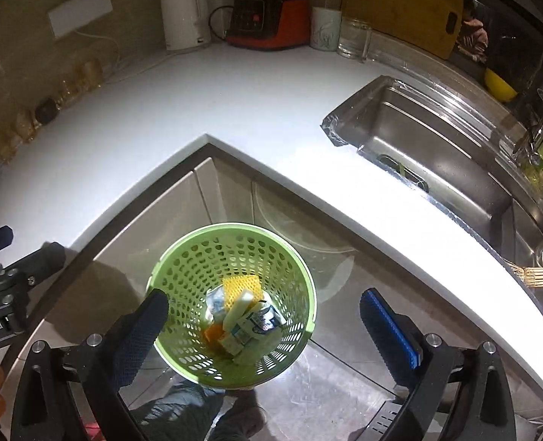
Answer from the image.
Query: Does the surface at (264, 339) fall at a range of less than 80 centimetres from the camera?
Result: Yep.
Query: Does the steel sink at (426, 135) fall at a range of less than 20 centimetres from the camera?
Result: Nope.
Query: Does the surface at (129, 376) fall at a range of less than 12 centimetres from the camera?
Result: Yep.
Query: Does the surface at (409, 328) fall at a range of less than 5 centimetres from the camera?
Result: Nope.
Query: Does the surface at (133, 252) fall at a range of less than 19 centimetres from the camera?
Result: Nope.
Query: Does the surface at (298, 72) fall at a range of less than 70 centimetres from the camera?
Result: Yep.
